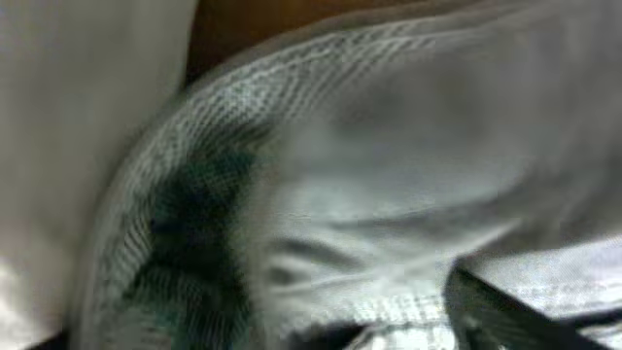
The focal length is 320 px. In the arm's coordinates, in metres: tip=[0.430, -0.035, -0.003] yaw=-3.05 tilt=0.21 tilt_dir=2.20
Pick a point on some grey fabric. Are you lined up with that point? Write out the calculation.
Grey fabric: at (394, 147)
Spot straight below the gripper: (307, 251)
Error right in the image ≈ 0.027 m
Error up in the image ≈ 0.034 m
Image right, in the arm's axes = (cos(yaw), sin(yaw)) = (cos(-3.05), sin(-3.05)) = (-0.996, -0.091)
Image up, in the arm's axes = (-sin(yaw), cos(yaw)) = (0.091, -0.996)
Move = error right × image right + error up × image up = 0.027 × (-0.996, -0.091) + 0.034 × (0.091, -0.996) = (-0.024, -0.036) m
Goal = tip + move = (0.430, -0.035) + (-0.024, -0.036) = (0.406, -0.071) m
Distance to move = √((-0.024)² + (-0.036)²) = 0.043 m
Lined up (within 0.02 m)? 0.043 ≥ 0.02, so no
